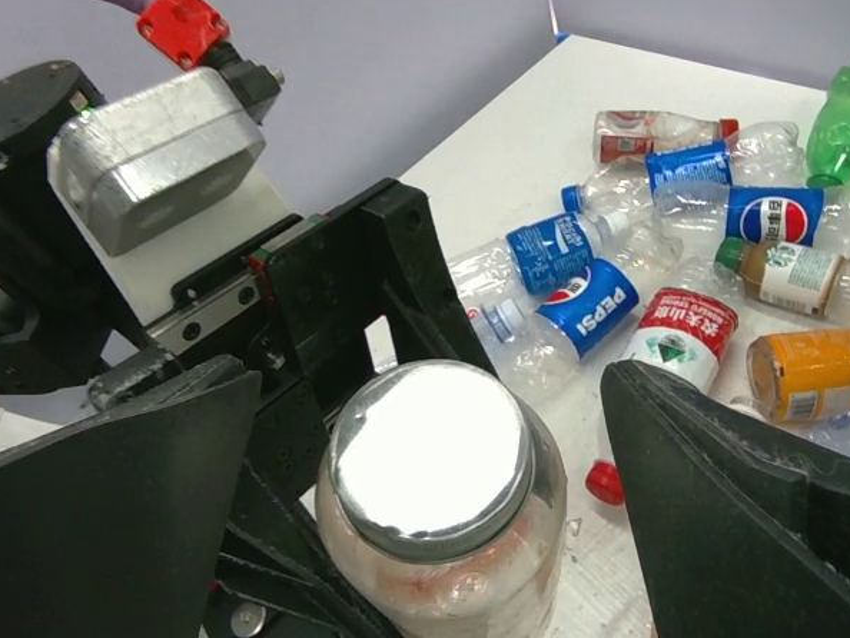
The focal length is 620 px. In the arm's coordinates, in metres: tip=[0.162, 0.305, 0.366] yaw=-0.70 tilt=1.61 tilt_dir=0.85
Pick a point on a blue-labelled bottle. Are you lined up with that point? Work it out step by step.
Blue-labelled bottle: pixel (538, 341)
Where the gripper would land if it went straight down: (449, 408)
Gap right in the image ≈ -0.011 m (measured in the arm's xy plane; from this camera angle, the point appears right of the landing spot)
Gap up in the image ≈ 0.254 m
Image right, in the arm's axes = (cos(yaw), sin(yaw)) = (cos(-0.70), sin(-0.70)) = (0.765, -0.644)
Image up, in the arm's axes = (-sin(yaw), cos(yaw)) = (0.644, 0.765)
Move = gap right * image right + gap up * image up = -0.011 * (0.765, -0.644) + 0.254 * (0.644, 0.765) = (0.155, 0.201) m
Target = tip + move = (0.162, 0.305) + (0.155, 0.201) = (0.317, 0.506) m
Distance to move = sqrt(0.155^2 + 0.201^2) = 0.254 m
Lined up (within 0.02 m)? 0.254 >= 0.02, so no
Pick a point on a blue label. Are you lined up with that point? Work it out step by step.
Blue label: pixel (597, 298)
Where the gripper would land if it went straight down: (449, 408)
Gap right in the image ≈ 0.047 m
Gap up in the image ≈ 0.271 m
Image right, in the arm's axes = (cos(yaw), sin(yaw)) = (cos(-0.70), sin(-0.70)) = (0.765, -0.644)
Image up, in the arm's axes = (-sin(yaw), cos(yaw)) = (0.644, 0.765)
Move = gap right * image right + gap up * image up = 0.047 * (0.765, -0.644) + 0.271 * (0.644, 0.765) = (0.210, 0.177) m
Target = tip + move = (0.162, 0.305) + (0.210, 0.177) = (0.372, 0.482) m
Distance to move = sqrt(0.210^2 + 0.177^2) = 0.275 m
Lined up (within 0.02 m)? 0.275 >= 0.02, so no
